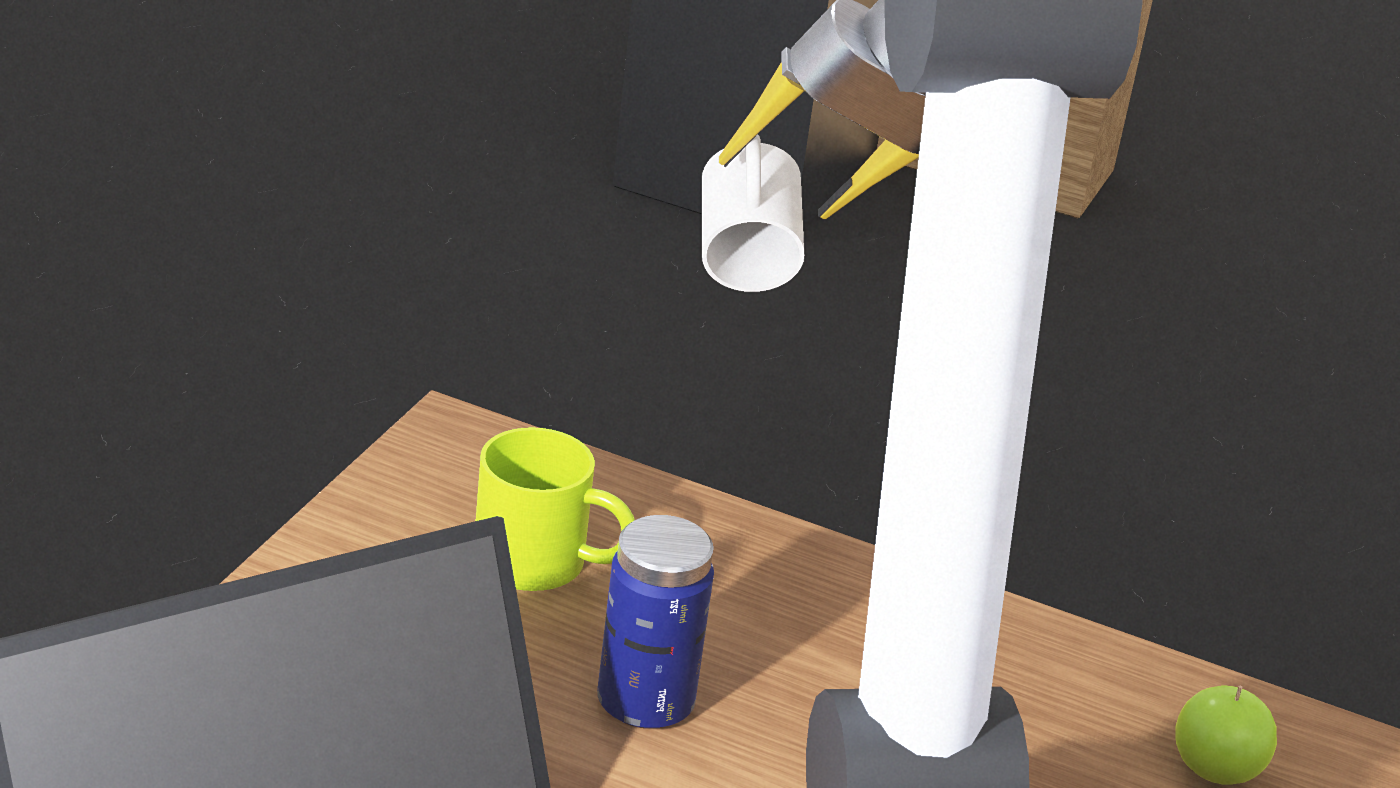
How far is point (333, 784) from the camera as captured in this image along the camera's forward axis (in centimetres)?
131.5

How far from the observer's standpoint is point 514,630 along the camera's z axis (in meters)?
1.367

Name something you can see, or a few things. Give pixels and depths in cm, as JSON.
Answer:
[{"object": "mug", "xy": [544, 515], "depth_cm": 155.7}]

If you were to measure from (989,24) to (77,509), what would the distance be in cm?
190.8

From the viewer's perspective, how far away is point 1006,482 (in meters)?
1.213

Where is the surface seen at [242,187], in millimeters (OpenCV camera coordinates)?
(-657, -297, 3473)

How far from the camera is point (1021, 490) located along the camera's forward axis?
3043 mm

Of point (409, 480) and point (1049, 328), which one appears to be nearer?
point (409, 480)

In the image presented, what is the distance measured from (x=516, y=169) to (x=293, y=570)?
235.4 centimetres

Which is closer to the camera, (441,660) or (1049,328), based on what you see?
(441,660)

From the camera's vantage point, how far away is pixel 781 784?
1457 mm

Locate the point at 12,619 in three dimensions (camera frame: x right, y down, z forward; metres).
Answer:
(-0.742, 0.244, 2.612)

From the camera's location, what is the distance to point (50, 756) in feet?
4.061

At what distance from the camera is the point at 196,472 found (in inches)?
113.25

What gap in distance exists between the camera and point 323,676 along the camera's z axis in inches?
51.60

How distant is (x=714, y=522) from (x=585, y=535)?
11.6 cm

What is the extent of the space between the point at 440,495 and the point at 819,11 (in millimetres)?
1794
